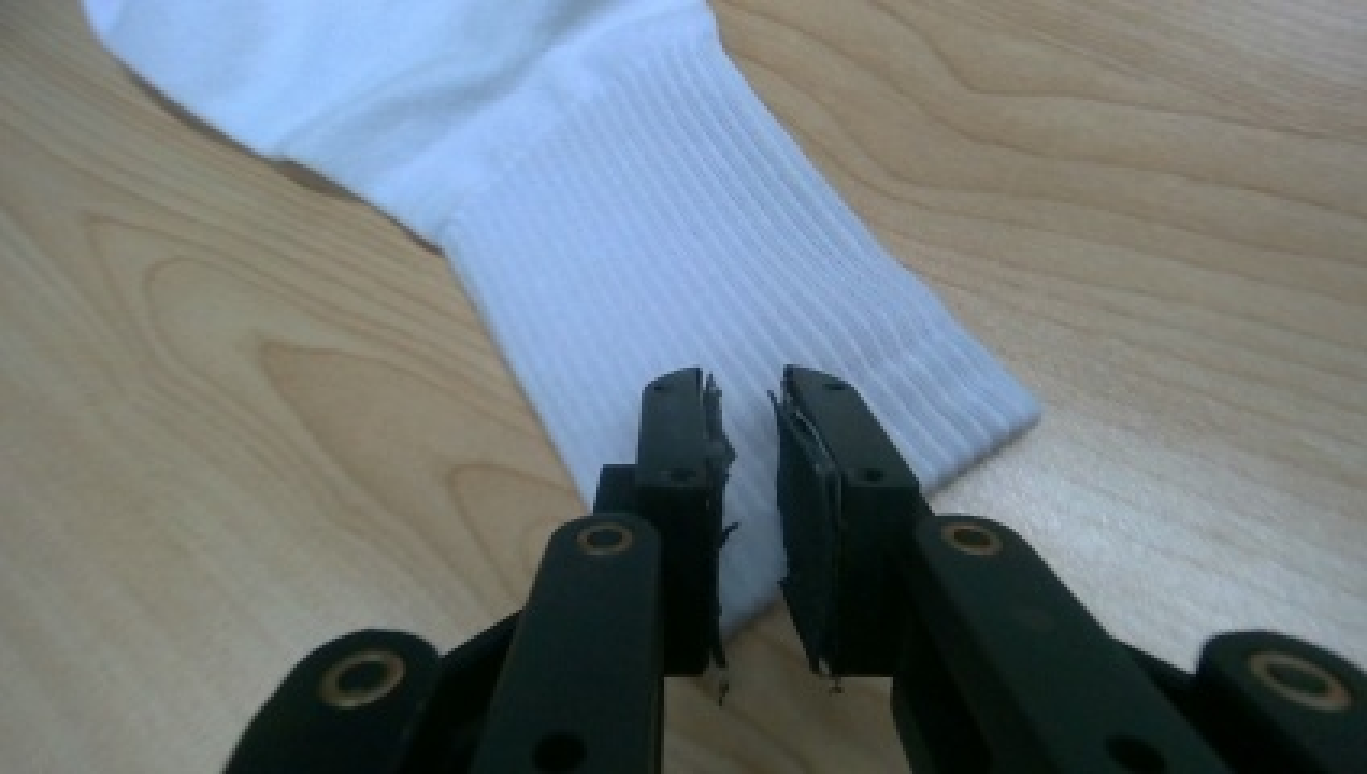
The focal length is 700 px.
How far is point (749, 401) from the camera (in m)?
0.11
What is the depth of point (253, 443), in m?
0.15
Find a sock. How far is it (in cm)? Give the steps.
Pixel: (552, 130)
Opposite edges: (475, 301), (717, 46)
Size in pixels = √((717 − 475)² + (301 − 46)²) = 352 px
Real size ≈ 7.5 cm
Depth = focal length × real size ÷ size in pixels = 700 × 7.5 ÷ 352 = 14.9 cm
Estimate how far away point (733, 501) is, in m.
0.10
